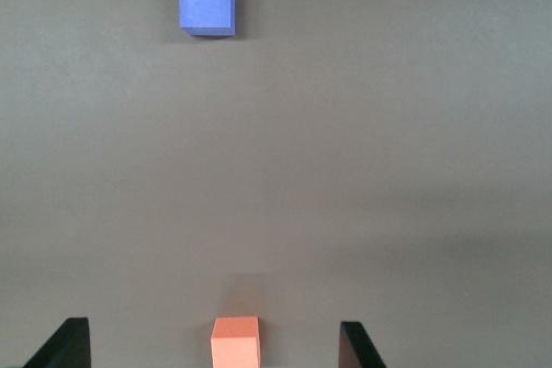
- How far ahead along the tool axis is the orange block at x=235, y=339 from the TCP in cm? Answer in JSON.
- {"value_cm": 37.6}
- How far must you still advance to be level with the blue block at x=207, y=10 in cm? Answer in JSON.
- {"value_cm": 35.1}
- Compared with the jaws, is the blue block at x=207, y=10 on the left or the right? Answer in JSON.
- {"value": "left"}
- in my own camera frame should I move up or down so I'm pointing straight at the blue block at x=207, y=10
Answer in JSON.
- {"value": "up"}
